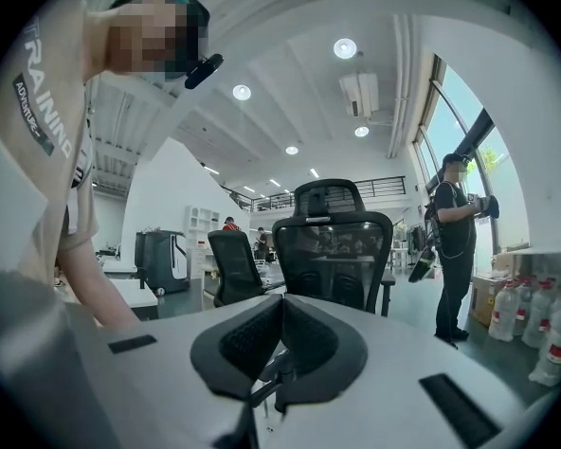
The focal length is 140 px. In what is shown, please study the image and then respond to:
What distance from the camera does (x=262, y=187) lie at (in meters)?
7.03

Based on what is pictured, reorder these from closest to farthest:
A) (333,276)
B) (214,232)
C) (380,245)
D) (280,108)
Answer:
(380,245)
(333,276)
(214,232)
(280,108)

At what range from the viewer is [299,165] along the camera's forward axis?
20.973 ft

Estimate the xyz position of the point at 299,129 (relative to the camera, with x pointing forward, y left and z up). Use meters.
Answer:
(5.241, -0.790, 3.954)

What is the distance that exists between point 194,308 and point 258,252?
9.951ft

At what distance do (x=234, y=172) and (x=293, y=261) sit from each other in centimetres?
730.3

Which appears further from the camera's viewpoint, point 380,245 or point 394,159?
point 394,159

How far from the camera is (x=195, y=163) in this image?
369.7cm

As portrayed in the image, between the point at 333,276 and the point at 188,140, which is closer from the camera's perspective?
the point at 333,276

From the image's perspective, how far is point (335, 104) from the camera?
3817mm

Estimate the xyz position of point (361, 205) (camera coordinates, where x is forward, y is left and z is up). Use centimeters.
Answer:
(51.1, -31.7, 7.6)

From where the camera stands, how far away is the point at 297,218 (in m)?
0.60

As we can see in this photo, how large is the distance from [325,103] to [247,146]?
356.5 cm

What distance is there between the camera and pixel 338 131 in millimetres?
4973

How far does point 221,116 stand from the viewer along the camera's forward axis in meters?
4.24

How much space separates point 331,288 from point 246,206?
21.925 feet

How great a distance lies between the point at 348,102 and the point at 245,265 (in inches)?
202.97

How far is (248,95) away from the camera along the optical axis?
307.6 centimetres

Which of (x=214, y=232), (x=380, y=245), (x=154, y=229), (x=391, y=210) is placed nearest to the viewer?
(x=380, y=245)

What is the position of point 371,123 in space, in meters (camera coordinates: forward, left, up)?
(3.850, -3.185, 3.549)

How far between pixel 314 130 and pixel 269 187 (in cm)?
335.0

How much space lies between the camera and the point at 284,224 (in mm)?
651

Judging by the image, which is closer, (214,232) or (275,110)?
(214,232)
